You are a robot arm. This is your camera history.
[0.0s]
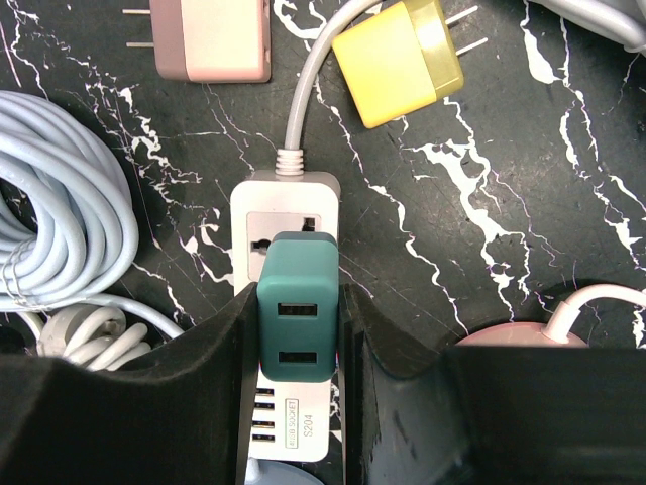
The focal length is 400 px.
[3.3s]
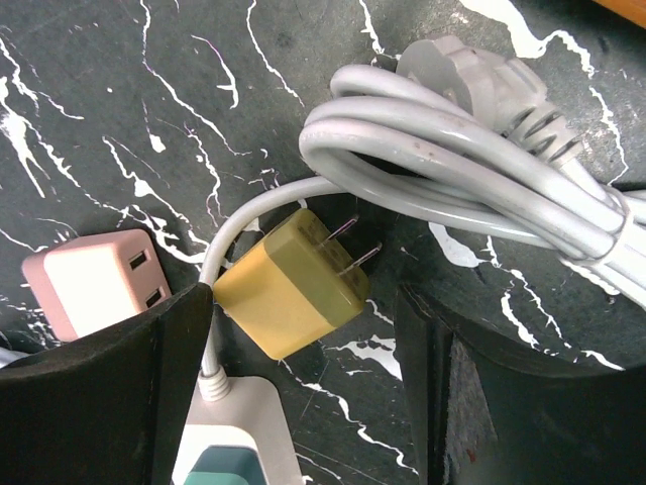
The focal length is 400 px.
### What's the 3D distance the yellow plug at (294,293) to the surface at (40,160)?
Just about 127 millimetres.

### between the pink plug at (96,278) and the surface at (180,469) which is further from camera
The surface at (180,469).

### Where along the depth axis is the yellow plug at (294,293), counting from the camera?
The yellow plug at (294,293) sits about 138 millimetres away.

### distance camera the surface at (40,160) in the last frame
Maybe 169 millimetres.

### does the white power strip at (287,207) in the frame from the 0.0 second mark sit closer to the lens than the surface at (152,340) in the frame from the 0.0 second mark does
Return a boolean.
true

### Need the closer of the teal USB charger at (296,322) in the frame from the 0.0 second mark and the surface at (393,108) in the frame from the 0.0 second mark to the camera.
That would be the teal USB charger at (296,322) in the frame from the 0.0 second mark.

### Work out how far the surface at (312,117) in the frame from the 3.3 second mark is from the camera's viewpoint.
I'd say 103 millimetres.

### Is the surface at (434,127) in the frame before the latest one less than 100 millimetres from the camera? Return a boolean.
false

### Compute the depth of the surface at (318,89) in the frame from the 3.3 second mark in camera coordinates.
I'd estimate 137 millimetres.

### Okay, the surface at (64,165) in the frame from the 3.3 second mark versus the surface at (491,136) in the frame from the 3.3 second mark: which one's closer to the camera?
The closer one is the surface at (491,136) in the frame from the 3.3 second mark.

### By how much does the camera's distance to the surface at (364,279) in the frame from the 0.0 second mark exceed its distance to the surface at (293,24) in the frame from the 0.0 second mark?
By about 38 millimetres.

